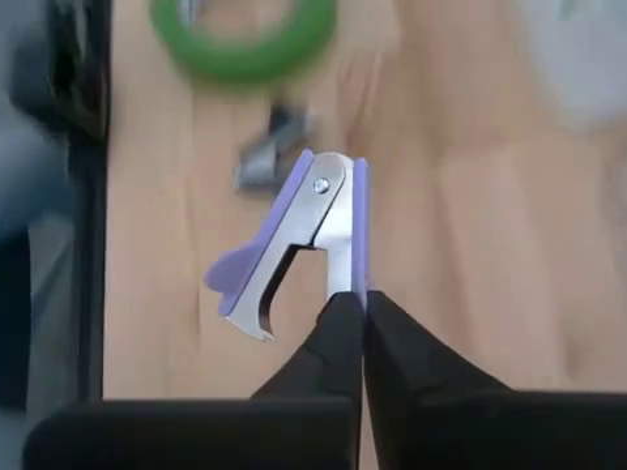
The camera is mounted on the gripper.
- Between the purple staple remover at x=298, y=235 and pixel x=498, y=107, how far is it? I need it in centimetres.
- 18.7 cm.
- How far does the camera sit from pixel x=146, y=84? I need it in centimetres.
- 28.3 cm.
- How far is the purple staple remover at x=298, y=235 from me, looking through this camera? I need it in centimetres.
- 11.9 cm.
- How far back from the lens is pixel x=498, y=107? I need it in centimetres.
- 24.7 cm.
- At what distance from the camera does pixel x=391, y=208 appear? I need it in centimetres.
- 23.9 cm.
